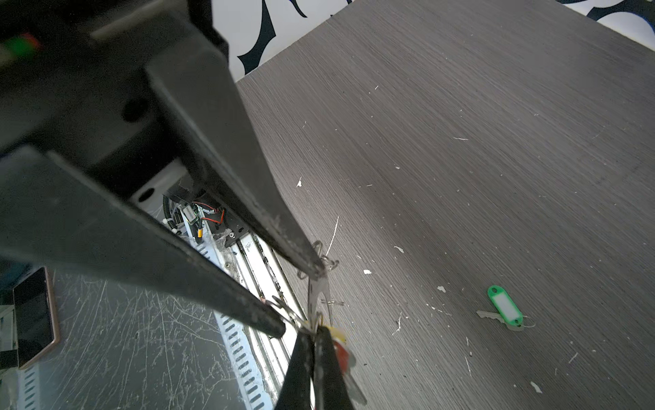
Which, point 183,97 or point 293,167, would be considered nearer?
point 183,97

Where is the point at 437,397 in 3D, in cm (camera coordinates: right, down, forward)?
(16.0, 22.6, 29.1)

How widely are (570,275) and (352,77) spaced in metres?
0.470

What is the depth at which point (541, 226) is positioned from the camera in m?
0.330

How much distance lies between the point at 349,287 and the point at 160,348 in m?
0.325

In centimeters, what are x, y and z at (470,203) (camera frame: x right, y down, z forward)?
(24.9, -0.5, 36.0)

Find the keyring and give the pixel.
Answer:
[318, 295]

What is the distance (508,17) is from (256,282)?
69.0 centimetres

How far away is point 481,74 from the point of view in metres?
0.432

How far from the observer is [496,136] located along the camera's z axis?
0.387 metres

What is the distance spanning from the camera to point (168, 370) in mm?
364

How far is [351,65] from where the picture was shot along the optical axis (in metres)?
0.504

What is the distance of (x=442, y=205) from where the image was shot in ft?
1.205

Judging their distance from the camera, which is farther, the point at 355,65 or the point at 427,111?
the point at 355,65

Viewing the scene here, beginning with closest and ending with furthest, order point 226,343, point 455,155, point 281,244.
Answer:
point 281,244 < point 226,343 < point 455,155

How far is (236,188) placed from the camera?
0.071 meters

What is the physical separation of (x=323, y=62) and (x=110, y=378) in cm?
69.4

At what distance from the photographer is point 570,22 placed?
1.415 ft
